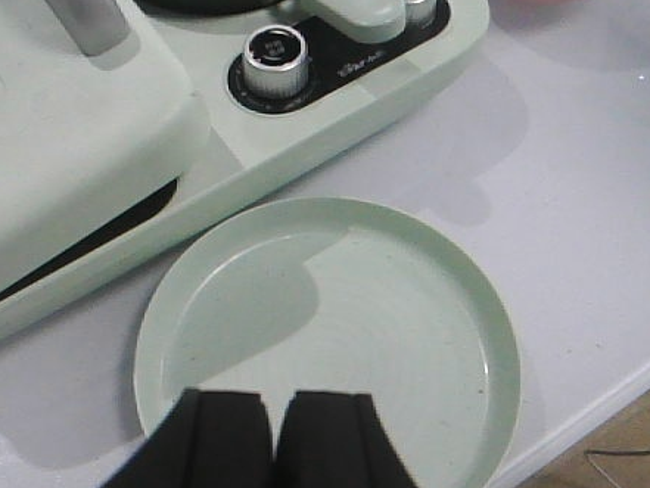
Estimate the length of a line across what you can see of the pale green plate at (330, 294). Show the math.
Actual size ~ 18.1 cm
Edge pixels: (159, 287), (518, 394)
Apparent size = sqrt((518 - 159)**2 + (394 - 287)**2) = 375 px
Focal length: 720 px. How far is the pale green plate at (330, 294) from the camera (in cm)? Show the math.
Depth = focal length * actual size / apparent size = 720 * 18.1 / 375 = 34.8 cm
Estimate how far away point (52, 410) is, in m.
0.36
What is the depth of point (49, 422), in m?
0.36
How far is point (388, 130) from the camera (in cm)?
43.6
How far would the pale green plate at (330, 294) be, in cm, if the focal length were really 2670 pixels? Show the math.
Depth = focal length * actual size / apparent size = 2670 * 18.1 / 375 = 128.9 cm
